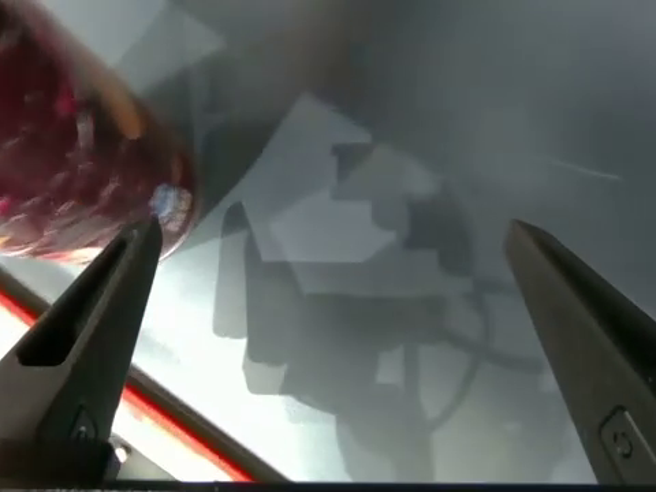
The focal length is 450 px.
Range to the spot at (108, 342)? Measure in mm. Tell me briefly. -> Roughly 86 mm from the viewpoint.
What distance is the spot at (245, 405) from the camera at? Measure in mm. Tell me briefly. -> Maybe 193 mm.
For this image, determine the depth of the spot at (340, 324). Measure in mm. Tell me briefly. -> Close to 202 mm.
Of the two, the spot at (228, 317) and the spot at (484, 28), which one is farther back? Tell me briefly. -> the spot at (484, 28)
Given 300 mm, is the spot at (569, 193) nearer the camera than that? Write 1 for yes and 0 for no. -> 1
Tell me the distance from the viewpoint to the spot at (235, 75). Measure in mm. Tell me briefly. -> 220 mm, roughly.
